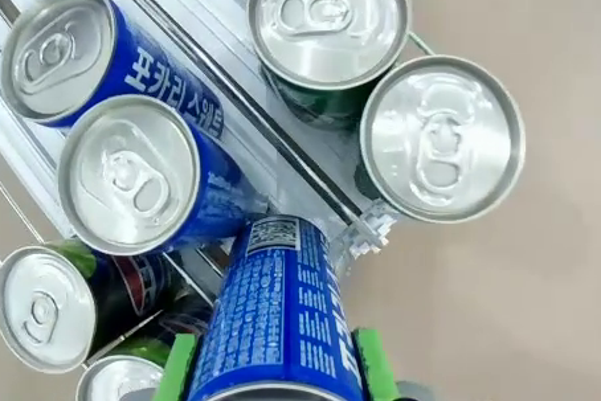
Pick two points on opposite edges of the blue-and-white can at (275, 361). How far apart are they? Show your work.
True size ≈ 4.4 cm
Opposite edges: (196, 361), (358, 361)
Size in pixels = 358 - 196 = 162 px
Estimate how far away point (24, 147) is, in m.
0.297
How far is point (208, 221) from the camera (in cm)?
16.5
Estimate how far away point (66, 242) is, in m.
0.187
